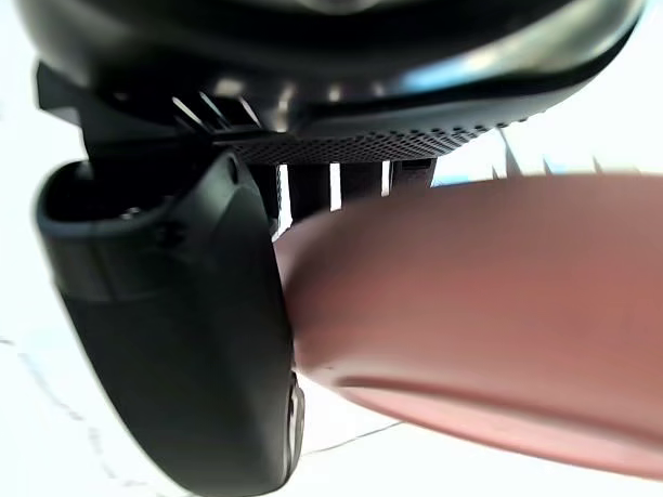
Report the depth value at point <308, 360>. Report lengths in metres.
Roughly 0.089 metres from the viewpoint.
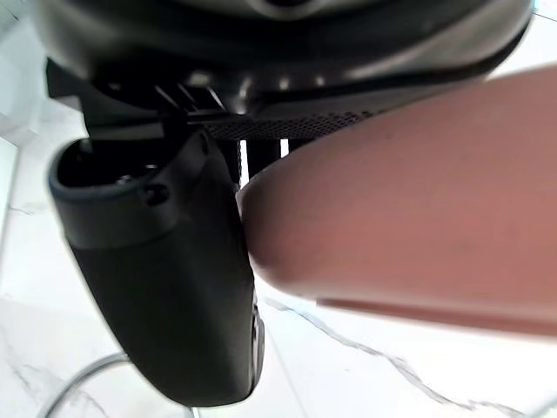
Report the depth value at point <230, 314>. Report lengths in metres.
Roughly 0.065 metres from the viewpoint.
